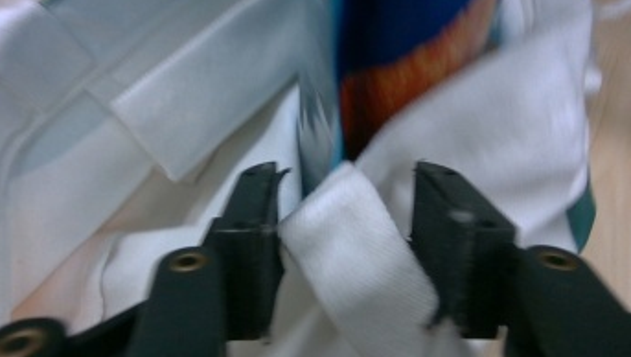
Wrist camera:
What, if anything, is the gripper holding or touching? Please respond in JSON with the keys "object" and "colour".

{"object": "fold of fabric-like material", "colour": "white"}

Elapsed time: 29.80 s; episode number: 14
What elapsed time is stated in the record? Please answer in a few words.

29.80 s

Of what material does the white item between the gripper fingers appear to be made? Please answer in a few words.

Woven fabric, by appearance

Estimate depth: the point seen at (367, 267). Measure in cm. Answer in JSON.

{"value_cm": 8.6}

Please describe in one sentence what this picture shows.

A close-up view shows two black gripper fingers at a fold of white material, with more white and translucent material and a blue and orange-brown patterned item behind it.

